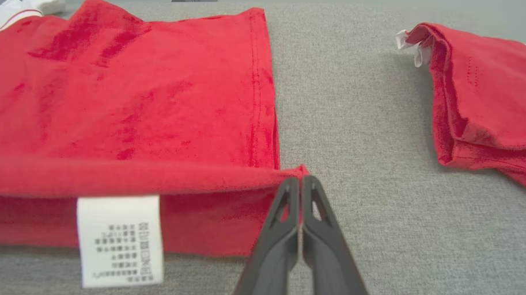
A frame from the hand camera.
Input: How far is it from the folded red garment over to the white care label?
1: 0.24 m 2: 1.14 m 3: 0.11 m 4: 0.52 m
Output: 1
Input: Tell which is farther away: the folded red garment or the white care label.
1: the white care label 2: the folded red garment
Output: 2
